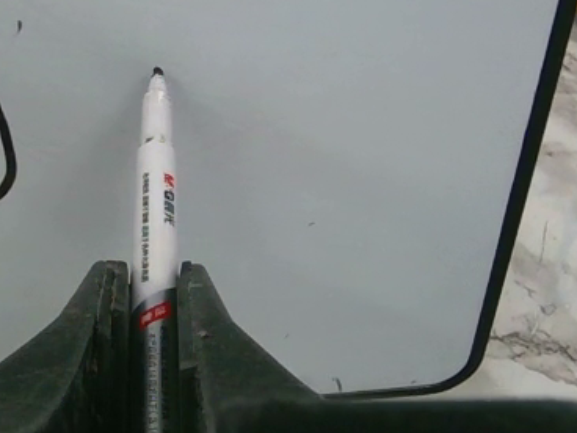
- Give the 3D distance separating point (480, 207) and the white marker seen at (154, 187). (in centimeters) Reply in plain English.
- A straight line from point (480, 207) to the white marker seen at (154, 187) would be 14 centimeters long.
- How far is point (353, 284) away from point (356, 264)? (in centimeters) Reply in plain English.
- Point (353, 284) and point (356, 264) are 1 centimeter apart.
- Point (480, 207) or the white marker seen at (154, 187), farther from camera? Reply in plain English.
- In terms of distance to the camera, between point (480, 207) and the white marker seen at (154, 187) the larger belongs to point (480, 207).
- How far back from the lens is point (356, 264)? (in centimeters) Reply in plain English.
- The camera is separated from point (356, 264) by 26 centimeters.
